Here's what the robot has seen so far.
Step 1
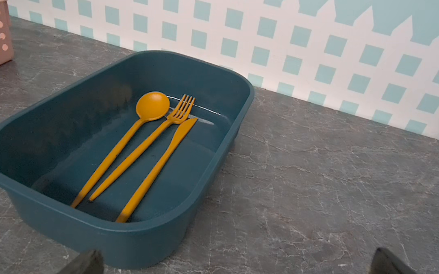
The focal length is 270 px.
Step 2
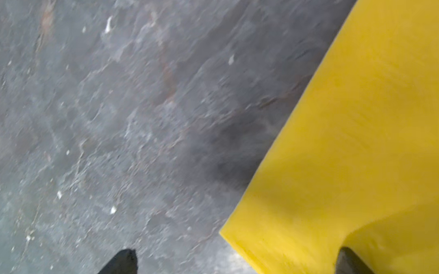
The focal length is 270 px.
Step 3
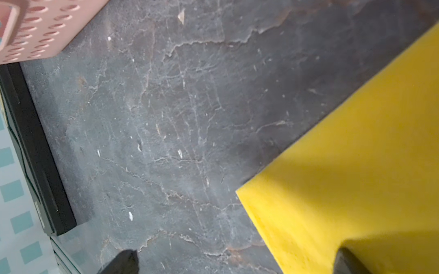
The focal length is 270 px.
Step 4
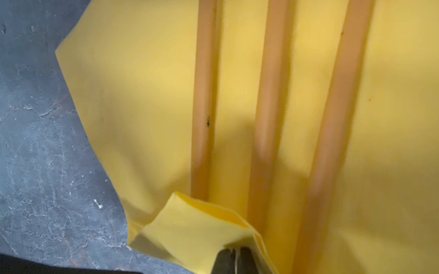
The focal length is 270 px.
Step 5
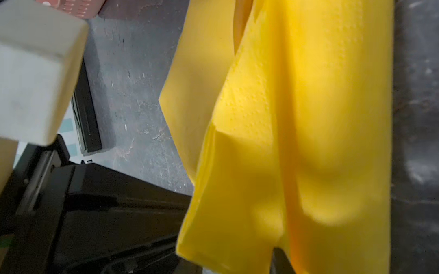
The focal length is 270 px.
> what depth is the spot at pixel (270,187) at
Approx. 3.9 inches
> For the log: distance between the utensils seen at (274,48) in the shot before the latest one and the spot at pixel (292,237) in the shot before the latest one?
Approx. 2.6 inches
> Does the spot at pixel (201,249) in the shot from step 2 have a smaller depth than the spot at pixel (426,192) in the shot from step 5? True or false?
False
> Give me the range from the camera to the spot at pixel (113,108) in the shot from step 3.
Approx. 7.9 inches
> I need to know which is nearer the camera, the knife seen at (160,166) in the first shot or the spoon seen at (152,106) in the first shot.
The knife
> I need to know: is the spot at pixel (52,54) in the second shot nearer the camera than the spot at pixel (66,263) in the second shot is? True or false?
True
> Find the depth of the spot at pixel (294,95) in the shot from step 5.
Approx. 3.7 inches
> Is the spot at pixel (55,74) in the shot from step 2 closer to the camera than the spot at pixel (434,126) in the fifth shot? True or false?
False
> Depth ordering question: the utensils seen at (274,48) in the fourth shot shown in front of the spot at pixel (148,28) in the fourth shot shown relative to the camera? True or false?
True
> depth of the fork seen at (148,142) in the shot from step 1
Approx. 12.2 inches
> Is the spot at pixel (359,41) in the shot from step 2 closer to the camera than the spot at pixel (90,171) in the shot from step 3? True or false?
True
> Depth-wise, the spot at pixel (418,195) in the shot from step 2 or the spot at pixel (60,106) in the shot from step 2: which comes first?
The spot at pixel (418,195) in the shot from step 2
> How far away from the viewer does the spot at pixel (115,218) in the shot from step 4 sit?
Approx. 6.7 inches
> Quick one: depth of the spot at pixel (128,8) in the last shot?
Approx. 10.0 inches
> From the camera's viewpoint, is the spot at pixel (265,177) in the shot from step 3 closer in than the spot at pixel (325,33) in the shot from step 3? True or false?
False
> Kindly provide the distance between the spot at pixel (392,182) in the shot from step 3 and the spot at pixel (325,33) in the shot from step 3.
Approx. 1.7 inches
